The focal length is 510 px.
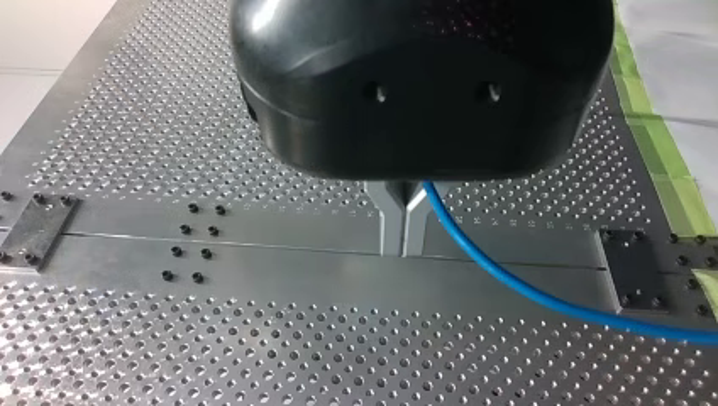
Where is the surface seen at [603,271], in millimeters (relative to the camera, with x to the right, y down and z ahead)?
(246, 54, 533)

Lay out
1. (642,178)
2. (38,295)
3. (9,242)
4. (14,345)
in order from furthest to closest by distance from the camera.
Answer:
(642,178), (9,242), (38,295), (14,345)

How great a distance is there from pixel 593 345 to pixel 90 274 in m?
0.49

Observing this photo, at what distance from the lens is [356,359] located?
467mm

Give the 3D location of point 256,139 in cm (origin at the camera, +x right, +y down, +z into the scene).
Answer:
(-13.8, -10.1, 65.5)

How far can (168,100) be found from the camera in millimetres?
698

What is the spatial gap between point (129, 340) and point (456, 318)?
0.998 feet

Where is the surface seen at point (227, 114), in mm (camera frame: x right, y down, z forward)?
(-181, -139, 683)

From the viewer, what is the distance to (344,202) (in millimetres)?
587

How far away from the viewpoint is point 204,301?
19.63 inches

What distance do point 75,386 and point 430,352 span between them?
1.020ft

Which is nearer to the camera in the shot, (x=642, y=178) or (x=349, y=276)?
(x=349, y=276)

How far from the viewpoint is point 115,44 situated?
78.2 centimetres

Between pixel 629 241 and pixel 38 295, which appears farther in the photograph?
pixel 629 241

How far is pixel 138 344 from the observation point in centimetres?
47.1

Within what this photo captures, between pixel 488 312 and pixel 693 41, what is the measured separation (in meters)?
0.66

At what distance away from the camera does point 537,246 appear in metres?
0.55

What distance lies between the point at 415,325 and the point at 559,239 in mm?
195

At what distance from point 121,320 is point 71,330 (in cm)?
4.4

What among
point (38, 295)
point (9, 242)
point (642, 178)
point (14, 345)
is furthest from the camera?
point (642, 178)

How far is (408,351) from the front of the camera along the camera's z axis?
470 millimetres

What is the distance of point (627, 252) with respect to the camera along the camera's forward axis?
54.4cm

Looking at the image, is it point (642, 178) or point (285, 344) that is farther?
point (642, 178)
